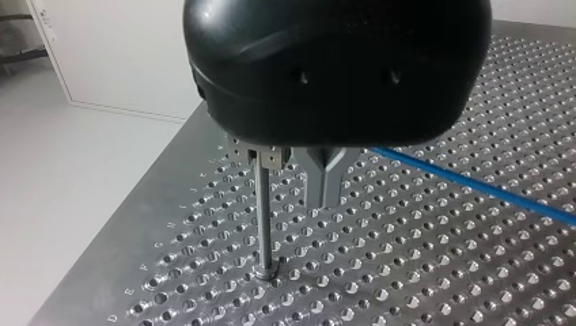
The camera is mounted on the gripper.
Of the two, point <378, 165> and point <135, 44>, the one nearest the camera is point <378, 165>.
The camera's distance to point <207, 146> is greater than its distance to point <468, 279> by 0.11 meters.
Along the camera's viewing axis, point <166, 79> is 1.45 meters out.
